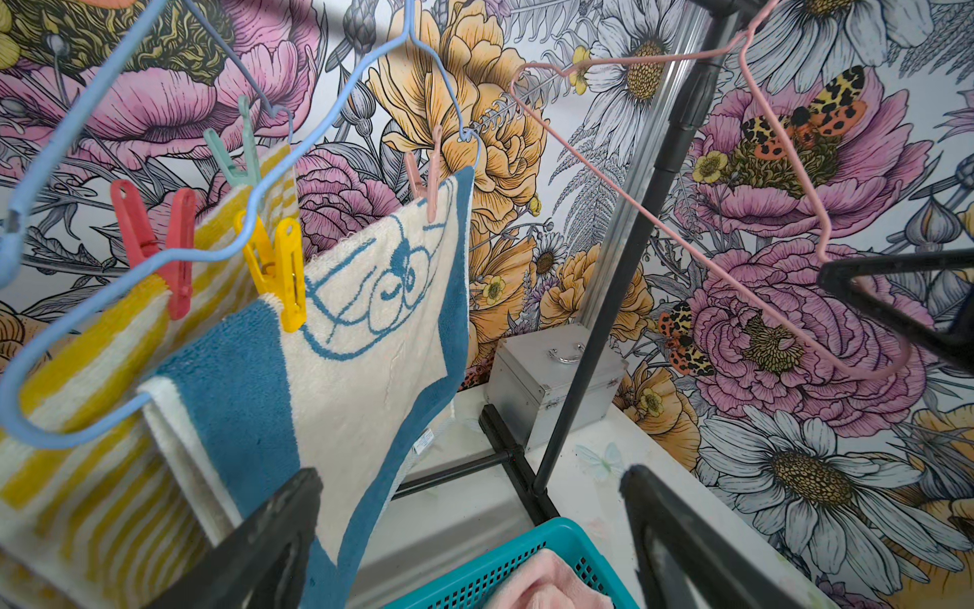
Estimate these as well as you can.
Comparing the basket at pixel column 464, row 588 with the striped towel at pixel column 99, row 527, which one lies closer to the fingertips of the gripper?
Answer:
The striped towel
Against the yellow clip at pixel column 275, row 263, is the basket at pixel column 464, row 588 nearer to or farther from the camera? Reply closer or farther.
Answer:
Farther
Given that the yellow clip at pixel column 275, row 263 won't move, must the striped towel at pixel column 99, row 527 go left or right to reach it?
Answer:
Right
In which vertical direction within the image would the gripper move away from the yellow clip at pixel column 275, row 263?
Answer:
Down
